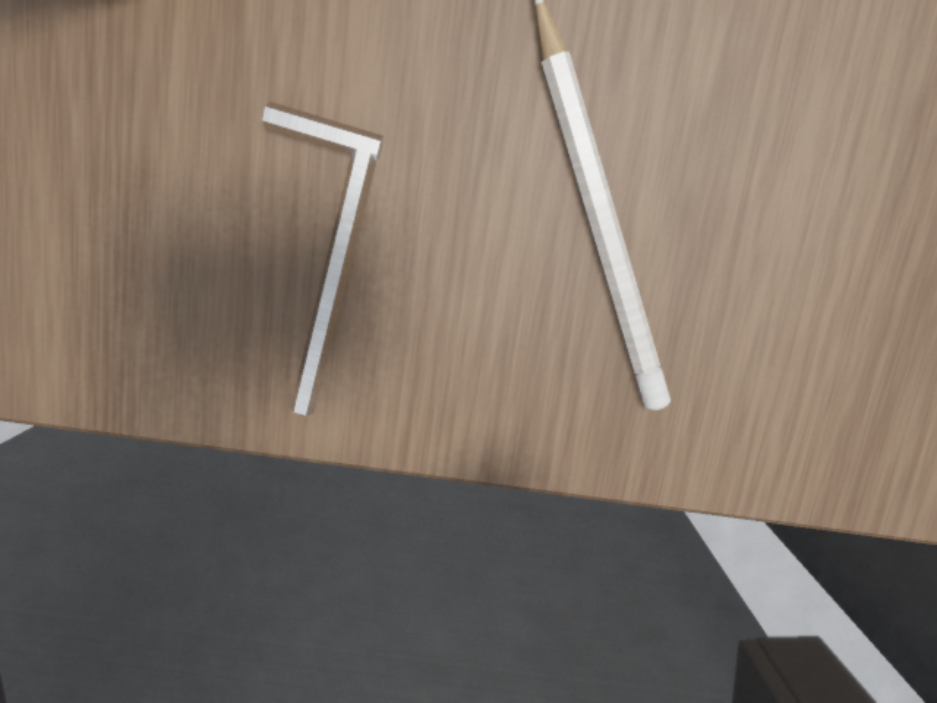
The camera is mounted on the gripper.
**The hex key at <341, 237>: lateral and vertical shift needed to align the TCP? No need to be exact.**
2 centimeters left and 4 centimeters up, then it's aligned.

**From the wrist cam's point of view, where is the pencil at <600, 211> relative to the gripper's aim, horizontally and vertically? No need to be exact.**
That's 5 centimeters right and 5 centimeters up.

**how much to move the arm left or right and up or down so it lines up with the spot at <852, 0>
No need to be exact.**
Shift it 12 centimeters right and 11 centimeters up.

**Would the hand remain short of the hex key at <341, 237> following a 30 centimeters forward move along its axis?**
no

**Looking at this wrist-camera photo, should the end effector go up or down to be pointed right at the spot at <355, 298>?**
In the picture, up.

